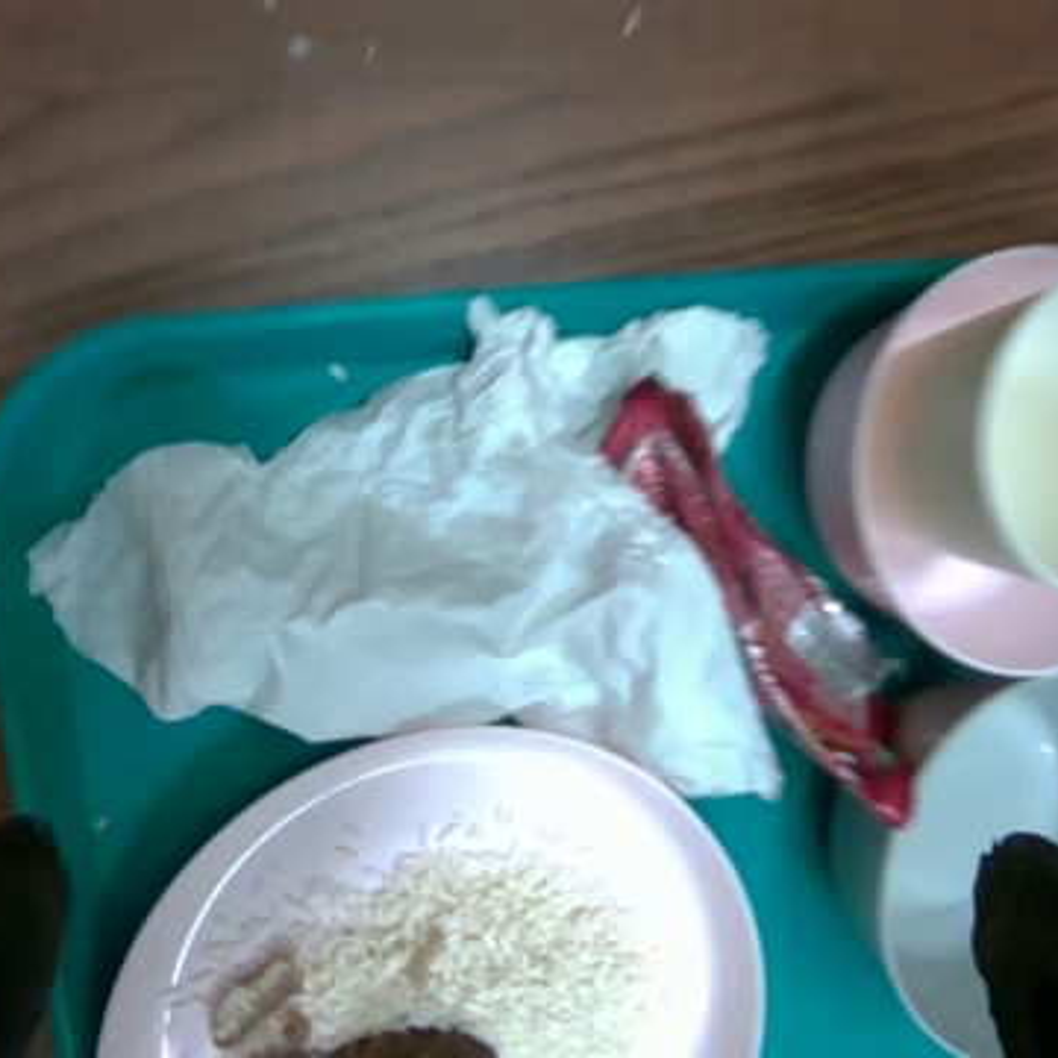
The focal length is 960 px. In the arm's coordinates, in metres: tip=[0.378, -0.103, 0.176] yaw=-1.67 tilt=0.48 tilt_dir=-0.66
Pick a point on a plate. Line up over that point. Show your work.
Plate: pixel (527, 789)
Where the gripper would land: (370, 646)
Error right in the picture ≈ 0.047 m
Error up in the picture ≈ -0.048 m
Picture right, in the arm's axes = (cos(yaw), sin(yaw)) = (cos(-1.67), sin(-1.67)) = (-0.099, -0.995)
Picture up, in the arm's axes = (-sin(yaw), cos(yaw)) = (0.995, -0.099)
Move = error right · picture right + error up · picture up = 0.047 · (-0.099, -0.995) + (-0.048) · (0.995, -0.099) = (-0.052, -0.042) m
New position = tip + move = (0.378, -0.103) + (-0.052, -0.042) = (0.326, -0.145) m
Length of the move = √((-0.052)² + (-0.042)²) = 0.067 m
Already lined up (within 0.02 m)? 0.067 ≥ 0.02, so no
